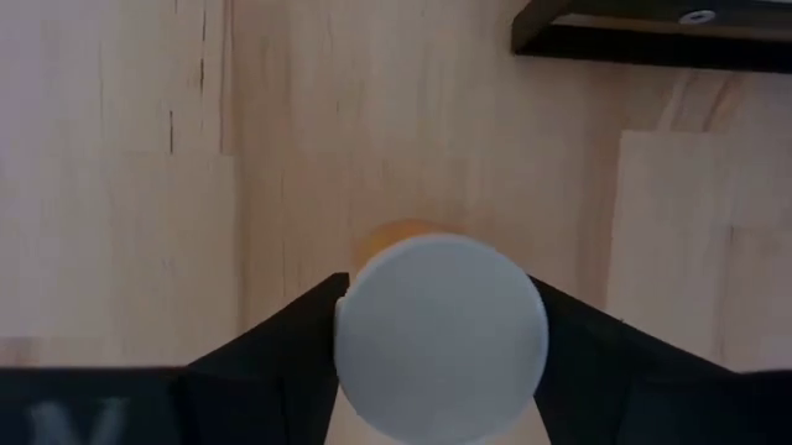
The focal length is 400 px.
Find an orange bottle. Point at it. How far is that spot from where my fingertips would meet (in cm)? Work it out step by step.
Where the fingertips would meet: pixel (435, 296), depth ≈ 11.0 cm
Orange bottle: pixel (442, 334), depth ≈ 7.9 cm
Ahead = object depth − fingertip depth = 7.9 − 11.0 = -3.1 cm
Right of the fingertips ≈ -0.2 cm
Down from the fingertips ≈ 0.2 cm
Straight-line distance = √(ahead² + right² + down²) = √((-3.1)² + (-0.2)² + 0.2²) = 3.1 cm
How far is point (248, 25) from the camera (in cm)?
13.3
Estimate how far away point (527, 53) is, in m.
0.14
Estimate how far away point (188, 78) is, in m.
0.13
